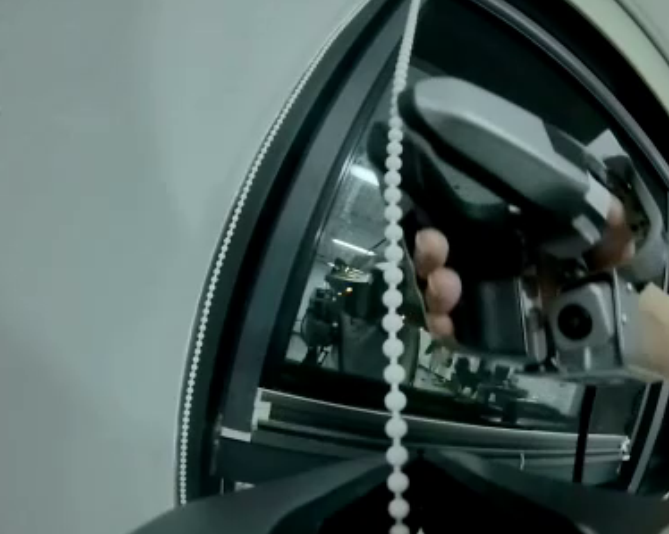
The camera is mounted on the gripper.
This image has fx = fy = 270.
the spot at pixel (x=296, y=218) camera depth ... 26.8 cm
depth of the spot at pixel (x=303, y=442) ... 24.5 cm
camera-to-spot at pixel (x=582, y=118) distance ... 36.9 cm
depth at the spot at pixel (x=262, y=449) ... 24.2 cm
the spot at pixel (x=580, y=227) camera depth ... 8.8 cm
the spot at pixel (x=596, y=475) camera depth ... 25.9 cm
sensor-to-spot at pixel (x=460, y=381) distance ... 28.1 cm
